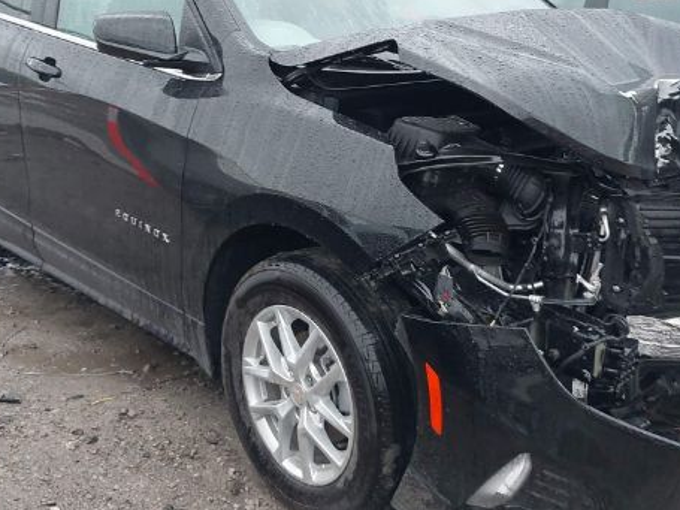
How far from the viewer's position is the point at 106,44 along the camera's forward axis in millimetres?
3179

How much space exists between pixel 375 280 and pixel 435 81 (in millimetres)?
703

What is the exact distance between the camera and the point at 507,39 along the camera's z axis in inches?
112

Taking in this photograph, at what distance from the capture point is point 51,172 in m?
3.82

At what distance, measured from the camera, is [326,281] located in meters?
2.74

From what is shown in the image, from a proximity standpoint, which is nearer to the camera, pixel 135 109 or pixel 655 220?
pixel 655 220

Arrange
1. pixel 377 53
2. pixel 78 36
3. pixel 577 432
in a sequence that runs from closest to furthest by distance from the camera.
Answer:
1. pixel 577 432
2. pixel 377 53
3. pixel 78 36

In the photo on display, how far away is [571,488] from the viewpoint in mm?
2418

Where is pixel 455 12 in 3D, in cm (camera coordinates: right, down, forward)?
(43, -91, 369)

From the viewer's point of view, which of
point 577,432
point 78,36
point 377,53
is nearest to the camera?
point 577,432

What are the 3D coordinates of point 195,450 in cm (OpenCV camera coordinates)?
(-50, 67, 344)

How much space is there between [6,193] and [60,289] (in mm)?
830

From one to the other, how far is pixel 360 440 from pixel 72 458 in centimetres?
120

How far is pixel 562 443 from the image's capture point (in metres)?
2.37

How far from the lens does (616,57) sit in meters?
2.78

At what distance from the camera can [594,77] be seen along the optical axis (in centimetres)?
262

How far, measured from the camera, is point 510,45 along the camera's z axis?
2794 mm

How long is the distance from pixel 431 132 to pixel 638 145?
576 mm

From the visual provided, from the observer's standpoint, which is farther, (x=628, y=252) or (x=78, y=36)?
(x=78, y=36)

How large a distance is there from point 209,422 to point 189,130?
1.11 meters

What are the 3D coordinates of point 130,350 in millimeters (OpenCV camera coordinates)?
(-874, 399, 4202)

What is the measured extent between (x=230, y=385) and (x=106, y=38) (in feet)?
3.83

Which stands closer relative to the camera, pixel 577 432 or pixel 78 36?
pixel 577 432
